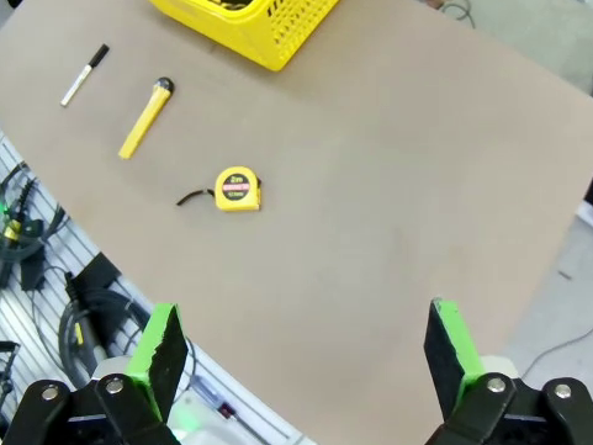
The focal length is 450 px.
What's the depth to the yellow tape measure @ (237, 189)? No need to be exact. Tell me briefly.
59 cm or so.
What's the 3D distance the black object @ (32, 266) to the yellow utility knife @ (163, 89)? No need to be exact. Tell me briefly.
approx 48 cm
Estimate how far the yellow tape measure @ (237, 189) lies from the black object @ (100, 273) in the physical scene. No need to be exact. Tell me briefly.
roughly 38 cm
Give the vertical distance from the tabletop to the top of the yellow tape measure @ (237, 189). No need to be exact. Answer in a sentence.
It reaches 2 cm.
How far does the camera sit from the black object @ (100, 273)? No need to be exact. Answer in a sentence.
That's 77 cm.
